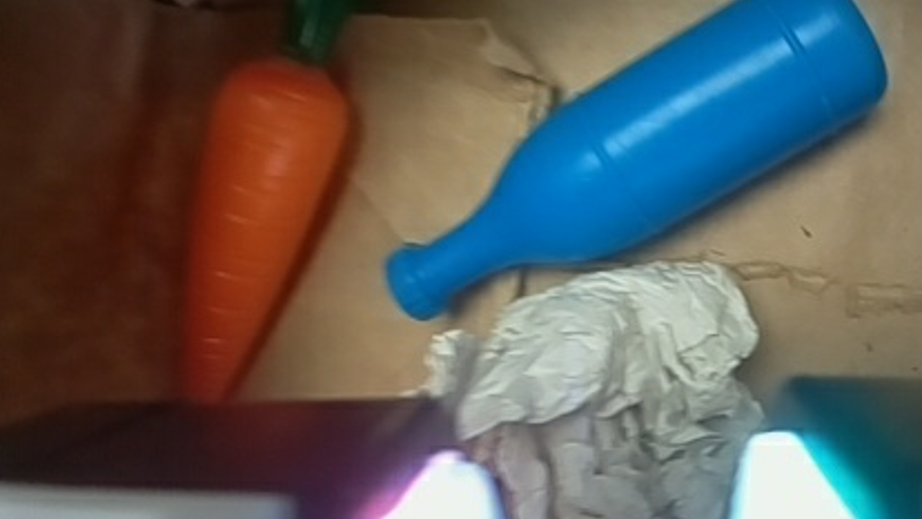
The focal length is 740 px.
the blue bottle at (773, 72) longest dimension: 11.0 centimeters.
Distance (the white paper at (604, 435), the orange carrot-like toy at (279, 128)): 9.8 centimeters.
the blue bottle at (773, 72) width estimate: 3.2 centimeters.
